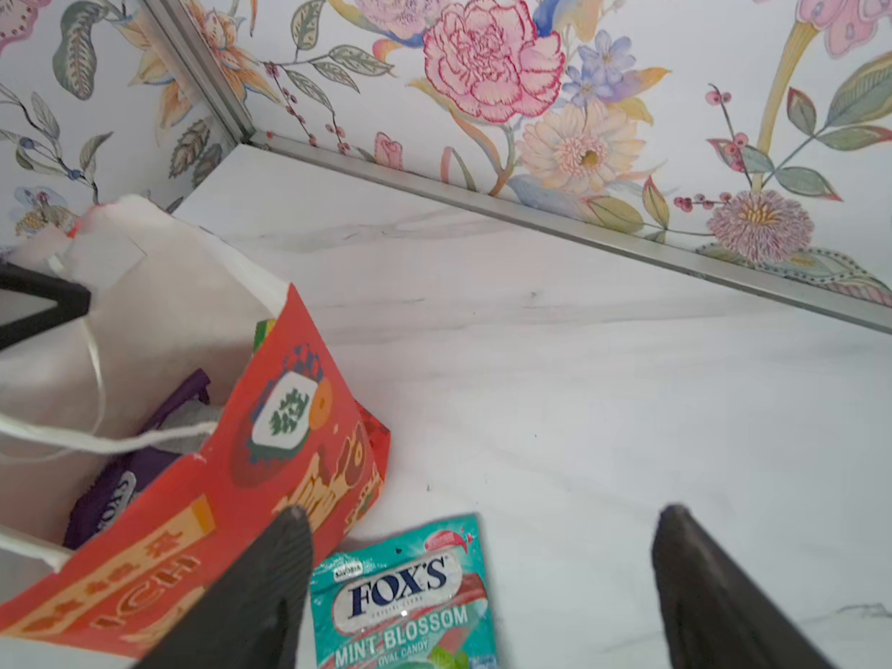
### Turned a quarter turn counterclockwise, would the teal-pink snack sit above the purple packet at (165, 417) in the picture?
[1] no
[2] yes
2

### From the camera's view, the teal-pink snack is not on which side of the purple packet at (165, 417): left or right?
[1] right
[2] left
2

### A curtain is lowered over the photo from its top edge. Which of the teal-pink snack or the purple packet at (165, 417) gets covered first?
[1] the teal-pink snack
[2] the purple packet
2

